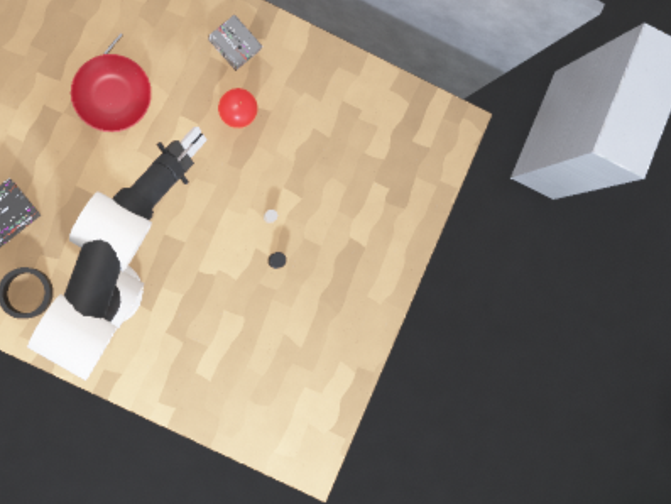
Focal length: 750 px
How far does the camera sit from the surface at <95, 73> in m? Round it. approximately 1.4m
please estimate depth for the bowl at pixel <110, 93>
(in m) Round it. approximately 1.4m
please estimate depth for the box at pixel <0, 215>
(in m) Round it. approximately 1.3m
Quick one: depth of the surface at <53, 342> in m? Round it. approximately 1.1m
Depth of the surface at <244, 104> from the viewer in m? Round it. approximately 1.4m
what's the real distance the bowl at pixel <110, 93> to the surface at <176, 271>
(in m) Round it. approximately 0.4m
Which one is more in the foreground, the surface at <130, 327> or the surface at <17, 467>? the surface at <130, 327>
